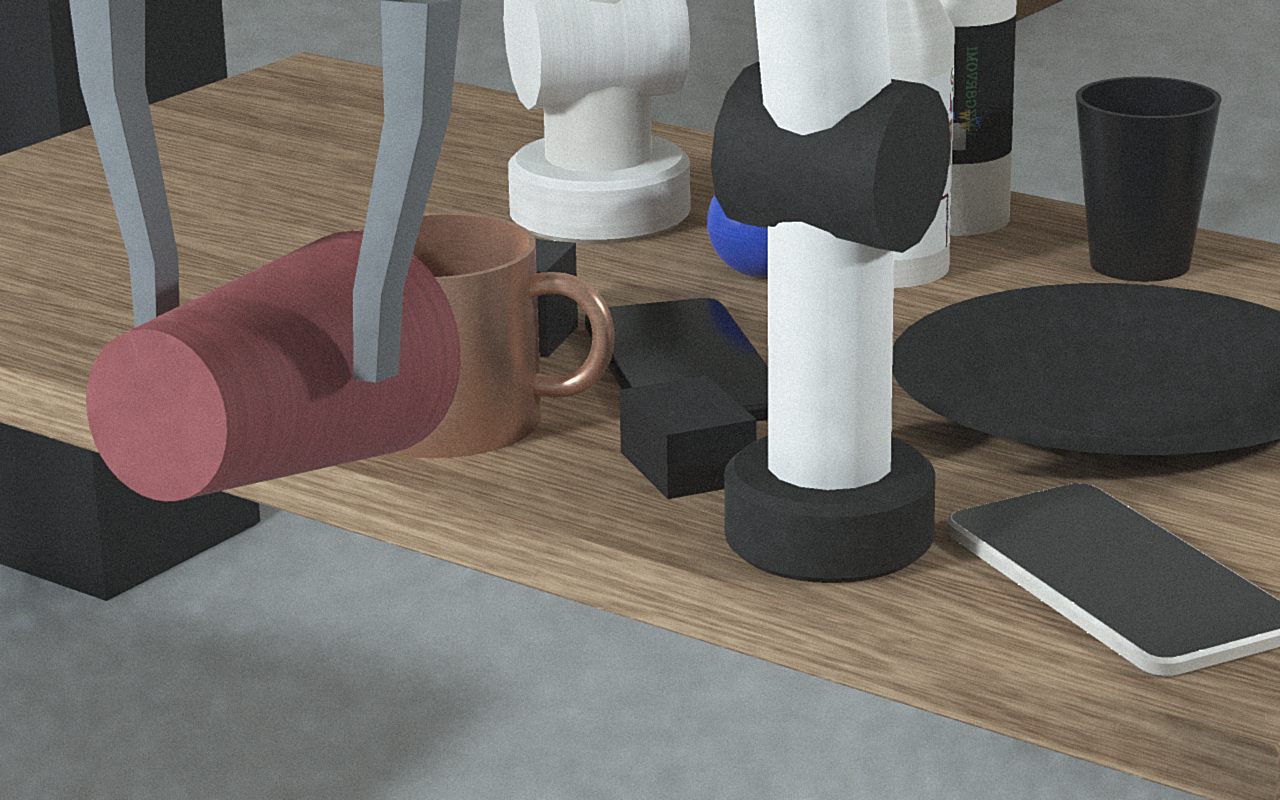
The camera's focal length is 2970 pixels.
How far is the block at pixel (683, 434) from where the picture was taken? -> About 127 cm
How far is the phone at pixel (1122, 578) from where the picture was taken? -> About 118 cm
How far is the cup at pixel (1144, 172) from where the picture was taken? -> About 148 cm
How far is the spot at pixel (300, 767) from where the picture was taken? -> About 257 cm
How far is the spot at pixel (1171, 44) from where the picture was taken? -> About 464 cm
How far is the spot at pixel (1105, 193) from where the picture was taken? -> About 150 cm
